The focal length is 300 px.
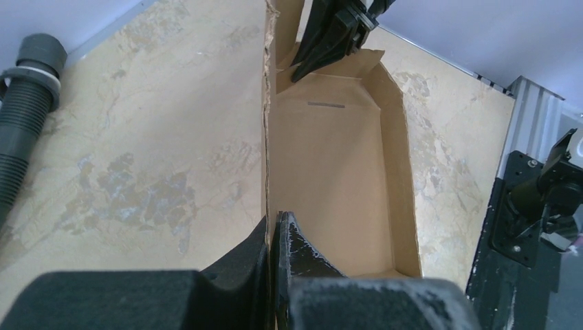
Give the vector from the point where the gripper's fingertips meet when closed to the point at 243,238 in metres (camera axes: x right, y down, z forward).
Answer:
(-0.065, 0.072, 0.256)

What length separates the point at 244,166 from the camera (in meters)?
0.448

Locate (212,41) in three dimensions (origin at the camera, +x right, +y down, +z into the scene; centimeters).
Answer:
(-15.4, -23.1, 53.8)

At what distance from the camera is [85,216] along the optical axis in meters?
0.384

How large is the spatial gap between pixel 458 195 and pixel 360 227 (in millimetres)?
210

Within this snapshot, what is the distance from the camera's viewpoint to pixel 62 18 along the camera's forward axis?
46.3 centimetres

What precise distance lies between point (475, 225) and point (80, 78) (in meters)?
0.672

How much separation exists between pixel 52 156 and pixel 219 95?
0.827 feet

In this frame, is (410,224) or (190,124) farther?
(190,124)

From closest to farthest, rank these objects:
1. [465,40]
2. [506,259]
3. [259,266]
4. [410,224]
[259,266] → [410,224] → [506,259] → [465,40]

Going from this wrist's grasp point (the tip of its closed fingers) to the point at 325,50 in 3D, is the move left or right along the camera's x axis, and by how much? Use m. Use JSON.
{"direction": "right", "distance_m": 0.043}

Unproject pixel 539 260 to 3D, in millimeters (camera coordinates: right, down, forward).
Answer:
(376, 144, 451)

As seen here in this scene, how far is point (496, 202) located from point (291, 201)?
0.358 m

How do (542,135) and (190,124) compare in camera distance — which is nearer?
(190,124)

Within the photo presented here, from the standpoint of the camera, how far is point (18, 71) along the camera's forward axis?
0.386m

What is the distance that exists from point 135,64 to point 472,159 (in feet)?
1.985

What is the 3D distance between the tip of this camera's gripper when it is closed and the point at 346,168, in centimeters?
27.1

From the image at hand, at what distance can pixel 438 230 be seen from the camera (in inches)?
17.84

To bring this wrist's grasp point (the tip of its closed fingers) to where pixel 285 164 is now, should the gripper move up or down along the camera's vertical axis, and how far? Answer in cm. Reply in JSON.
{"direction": "up", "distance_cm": 2.8}

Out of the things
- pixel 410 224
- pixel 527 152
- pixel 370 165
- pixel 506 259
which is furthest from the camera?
pixel 527 152

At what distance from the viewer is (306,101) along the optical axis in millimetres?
427

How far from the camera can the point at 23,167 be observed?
0.374 metres

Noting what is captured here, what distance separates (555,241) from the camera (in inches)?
18.20

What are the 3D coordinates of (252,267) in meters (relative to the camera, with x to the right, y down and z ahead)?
(-0.012, 0.027, 0.079)

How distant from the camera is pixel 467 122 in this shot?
1.817 feet

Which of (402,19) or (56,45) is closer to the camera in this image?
(56,45)

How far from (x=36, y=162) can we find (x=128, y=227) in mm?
162
